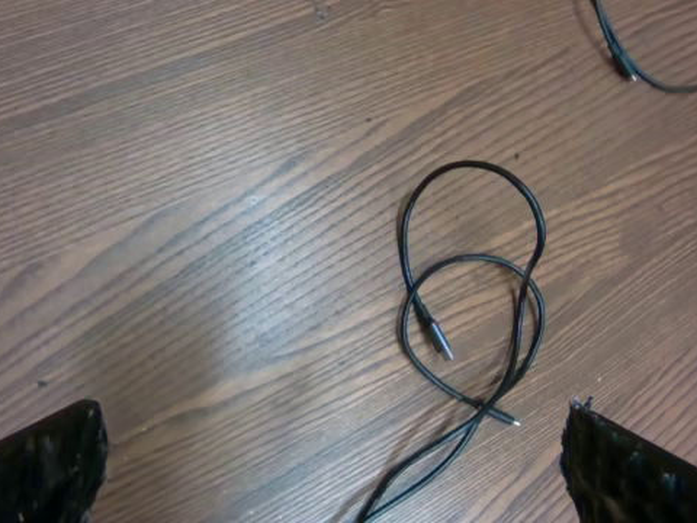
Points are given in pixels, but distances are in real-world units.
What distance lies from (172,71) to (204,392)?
220 mm

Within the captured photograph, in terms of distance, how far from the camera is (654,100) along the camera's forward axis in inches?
17.17

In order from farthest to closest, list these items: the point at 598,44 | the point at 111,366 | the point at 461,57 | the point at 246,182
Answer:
the point at 598,44
the point at 461,57
the point at 246,182
the point at 111,366

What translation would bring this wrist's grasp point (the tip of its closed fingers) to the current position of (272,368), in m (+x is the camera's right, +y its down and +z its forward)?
(-0.050, 0.039, 0.226)

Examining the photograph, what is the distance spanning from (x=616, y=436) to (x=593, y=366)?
0.349 meters

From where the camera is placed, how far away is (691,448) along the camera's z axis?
1.327 ft

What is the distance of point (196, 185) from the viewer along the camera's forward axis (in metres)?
0.321

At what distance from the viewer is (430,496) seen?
340mm

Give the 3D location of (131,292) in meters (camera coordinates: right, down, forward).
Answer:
(-0.141, 0.020, 0.303)

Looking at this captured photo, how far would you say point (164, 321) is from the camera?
30.6cm

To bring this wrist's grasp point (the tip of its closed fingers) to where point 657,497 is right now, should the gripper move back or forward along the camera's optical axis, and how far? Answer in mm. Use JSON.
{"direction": "back", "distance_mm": 26}

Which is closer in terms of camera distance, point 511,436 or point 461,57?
point 511,436

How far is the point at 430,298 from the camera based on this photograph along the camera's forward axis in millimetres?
357

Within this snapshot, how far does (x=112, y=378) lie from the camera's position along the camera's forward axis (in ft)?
0.966

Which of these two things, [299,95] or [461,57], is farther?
[461,57]

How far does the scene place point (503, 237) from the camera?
378 millimetres

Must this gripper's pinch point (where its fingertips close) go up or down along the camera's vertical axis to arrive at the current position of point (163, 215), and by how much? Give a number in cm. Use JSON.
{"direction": "up", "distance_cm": 6.4}

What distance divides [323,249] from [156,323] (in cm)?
12.3

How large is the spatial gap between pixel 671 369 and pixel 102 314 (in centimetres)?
45.3

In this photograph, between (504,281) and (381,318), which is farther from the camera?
(504,281)

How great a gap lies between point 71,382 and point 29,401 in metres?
0.025

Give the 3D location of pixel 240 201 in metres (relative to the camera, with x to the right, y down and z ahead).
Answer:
(-0.075, -0.042, 0.328)

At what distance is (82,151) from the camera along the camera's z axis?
0.999 ft

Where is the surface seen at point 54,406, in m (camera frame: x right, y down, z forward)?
(-0.180, 0.089, 0.284)

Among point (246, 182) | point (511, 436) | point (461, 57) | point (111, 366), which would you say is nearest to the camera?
point (111, 366)

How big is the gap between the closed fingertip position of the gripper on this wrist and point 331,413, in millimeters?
244

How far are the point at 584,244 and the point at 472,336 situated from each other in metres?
0.131
